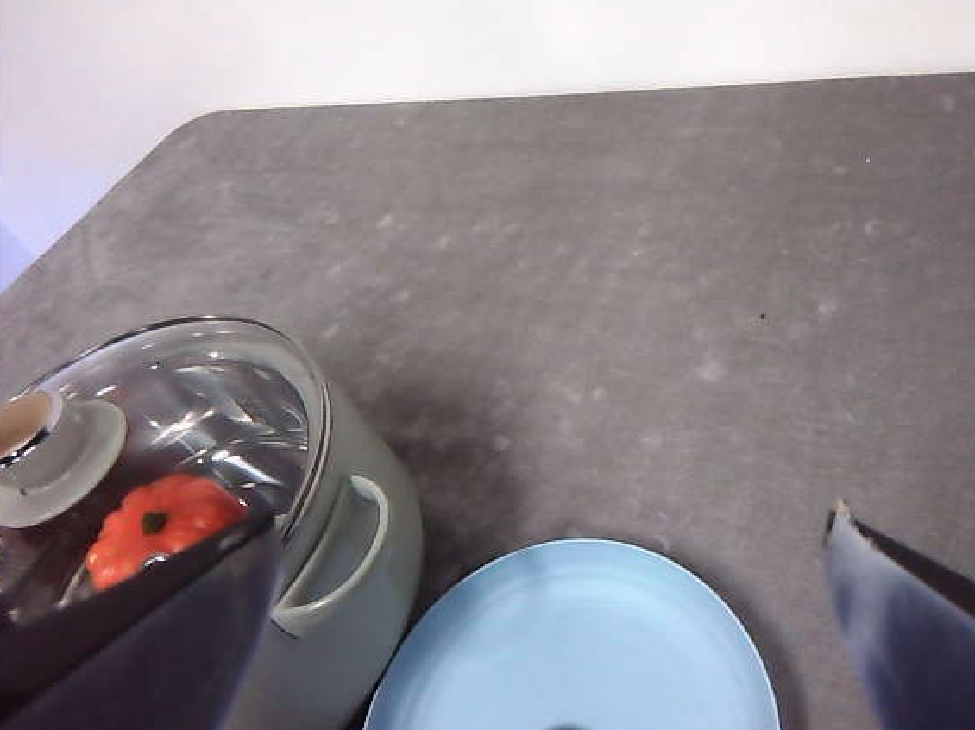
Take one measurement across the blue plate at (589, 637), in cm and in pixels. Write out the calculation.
Physical size ~ 18.9 cm
Edge pixels: (390, 668), (763, 668)
Size in pixels = 763 - 390 = 373 px
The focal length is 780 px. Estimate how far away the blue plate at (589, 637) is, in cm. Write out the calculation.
Distance = focal length * physical size / size in pixels = 780 * 18.9 / 373 = 39.5 cm
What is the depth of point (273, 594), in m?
0.121
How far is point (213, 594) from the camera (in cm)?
10.3
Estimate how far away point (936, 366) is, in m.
0.463
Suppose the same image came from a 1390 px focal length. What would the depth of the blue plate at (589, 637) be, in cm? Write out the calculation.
Distance = focal length * physical size / size in pixels = 1390 * 18.9 / 373 = 70.4 cm
